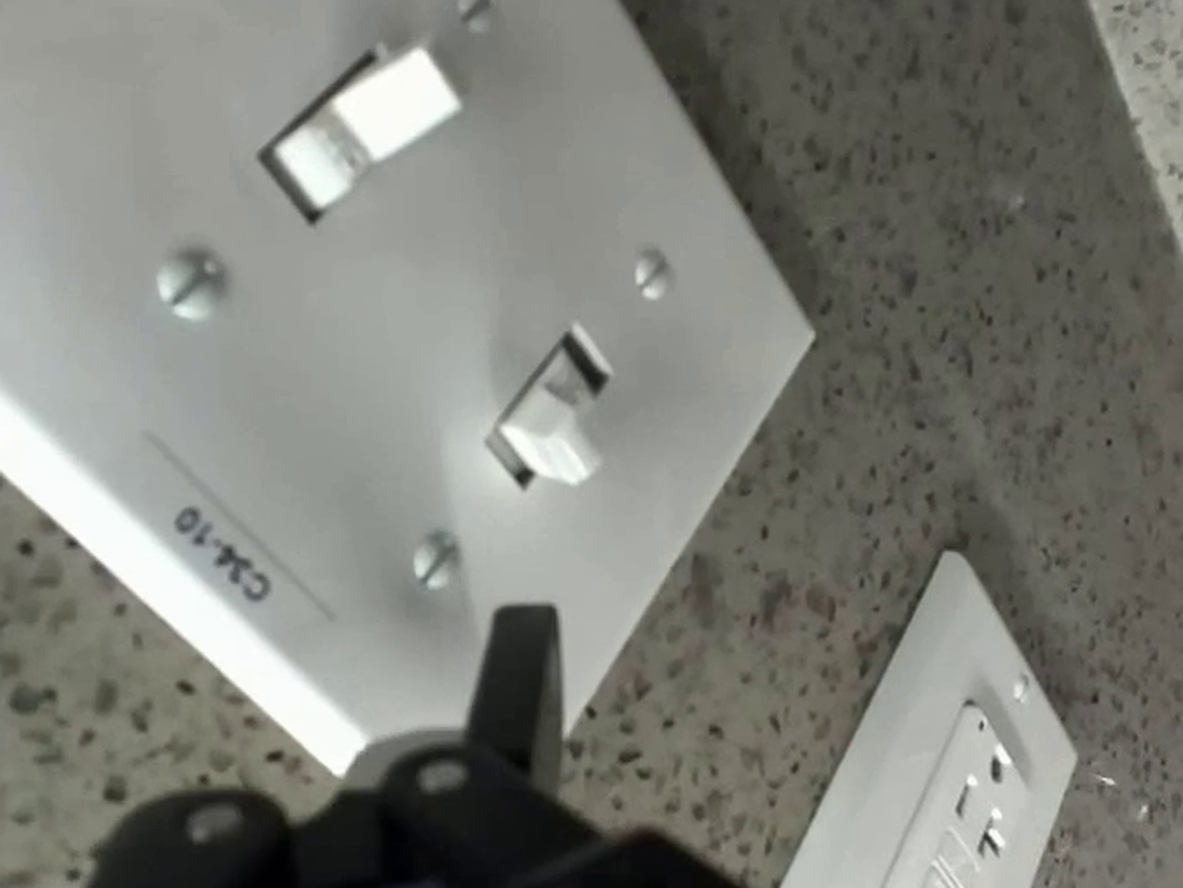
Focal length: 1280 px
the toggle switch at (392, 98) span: 24 mm
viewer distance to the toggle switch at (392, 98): 155 mm
